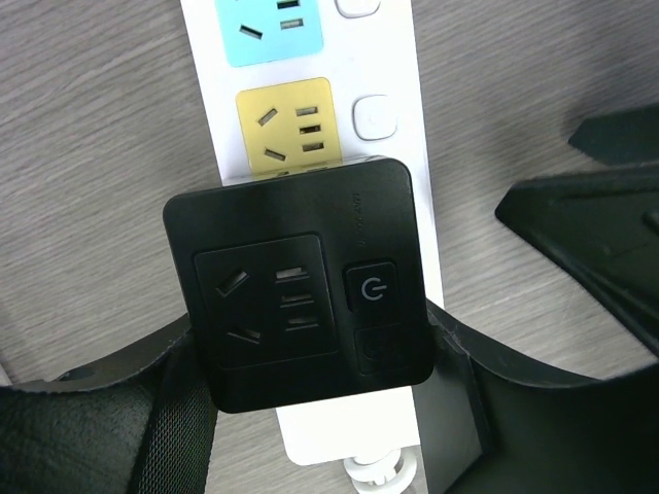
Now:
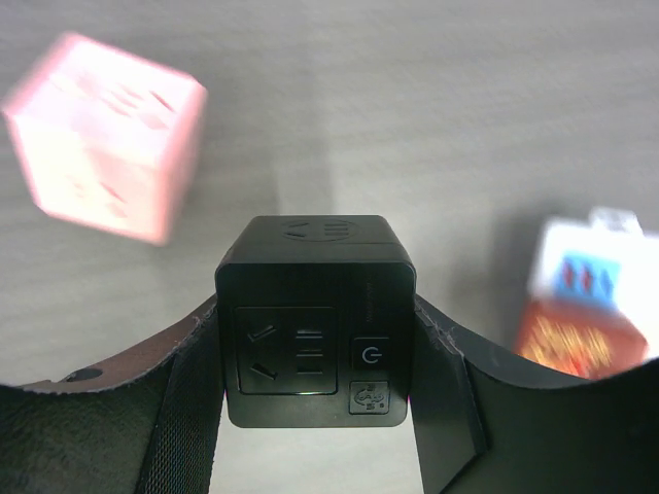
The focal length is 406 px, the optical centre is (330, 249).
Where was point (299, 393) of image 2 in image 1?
moved
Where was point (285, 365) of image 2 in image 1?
moved
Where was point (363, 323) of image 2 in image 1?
moved
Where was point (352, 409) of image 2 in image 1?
moved
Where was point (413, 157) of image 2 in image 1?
out of view
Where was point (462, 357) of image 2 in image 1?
on the gripper
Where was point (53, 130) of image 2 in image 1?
out of view
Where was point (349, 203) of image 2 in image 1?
out of view
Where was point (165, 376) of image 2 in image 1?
on the gripper
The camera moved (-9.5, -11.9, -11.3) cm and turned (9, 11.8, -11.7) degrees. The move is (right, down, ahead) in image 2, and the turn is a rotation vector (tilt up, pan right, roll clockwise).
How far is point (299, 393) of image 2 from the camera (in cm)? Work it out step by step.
Match in image 1: it moved, so can't triangulate
Depth ~ 12.7 cm
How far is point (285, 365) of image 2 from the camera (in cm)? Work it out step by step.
Match in image 1: it moved, so can't triangulate
Depth ~ 12.4 cm
